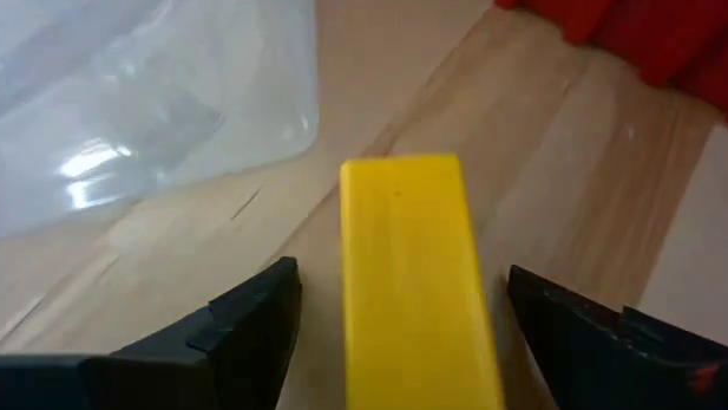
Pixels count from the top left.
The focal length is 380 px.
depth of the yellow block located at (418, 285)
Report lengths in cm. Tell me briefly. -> Depth: 7.9 centimeters.
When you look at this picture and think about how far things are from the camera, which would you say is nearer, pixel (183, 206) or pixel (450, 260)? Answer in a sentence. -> The nearer one is pixel (450, 260).
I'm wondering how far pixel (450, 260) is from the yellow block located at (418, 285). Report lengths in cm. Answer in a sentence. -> It comes to 0.9 centimeters.
